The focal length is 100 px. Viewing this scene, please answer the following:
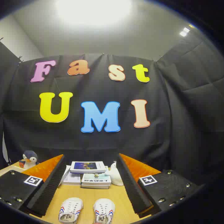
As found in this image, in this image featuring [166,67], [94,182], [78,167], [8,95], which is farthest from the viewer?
[166,67]

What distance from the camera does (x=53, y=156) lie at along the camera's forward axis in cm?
75.7

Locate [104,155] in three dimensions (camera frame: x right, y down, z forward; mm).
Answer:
(-55, 446, 849)

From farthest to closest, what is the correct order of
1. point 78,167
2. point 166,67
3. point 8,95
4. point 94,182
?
point 166,67 → point 8,95 → point 78,167 → point 94,182

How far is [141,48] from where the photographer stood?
195.8 cm

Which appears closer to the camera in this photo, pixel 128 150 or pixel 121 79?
pixel 128 150

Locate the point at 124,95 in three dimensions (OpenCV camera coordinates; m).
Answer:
(0.122, -0.184, 0.998)

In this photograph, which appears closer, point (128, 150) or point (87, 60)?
point (128, 150)

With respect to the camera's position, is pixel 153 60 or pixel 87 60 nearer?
pixel 87 60

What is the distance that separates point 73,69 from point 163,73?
109.9cm

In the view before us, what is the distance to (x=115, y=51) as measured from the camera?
213.4 centimetres

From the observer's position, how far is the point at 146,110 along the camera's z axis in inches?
39.23

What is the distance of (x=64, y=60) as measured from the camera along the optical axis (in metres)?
0.970

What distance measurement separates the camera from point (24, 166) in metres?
0.383

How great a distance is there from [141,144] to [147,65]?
1079 millimetres

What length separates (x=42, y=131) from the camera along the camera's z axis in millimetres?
781

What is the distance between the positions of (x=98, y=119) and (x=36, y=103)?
65.2 cm

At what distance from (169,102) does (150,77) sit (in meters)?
0.384

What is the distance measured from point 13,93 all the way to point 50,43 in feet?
6.595

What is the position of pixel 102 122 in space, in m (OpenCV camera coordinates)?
(-0.086, 0.106, 0.902)

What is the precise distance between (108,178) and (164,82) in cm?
125.8

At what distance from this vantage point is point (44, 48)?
1.723 meters

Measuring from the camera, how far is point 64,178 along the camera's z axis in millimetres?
449
